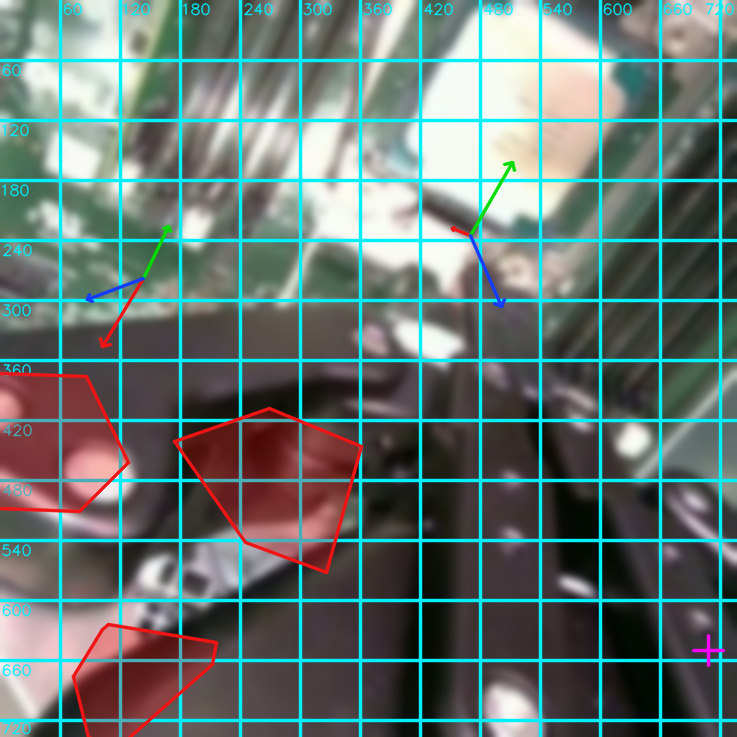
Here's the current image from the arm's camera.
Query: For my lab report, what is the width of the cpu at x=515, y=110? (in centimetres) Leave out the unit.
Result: 4.3
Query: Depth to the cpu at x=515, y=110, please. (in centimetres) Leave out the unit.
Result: 19.2
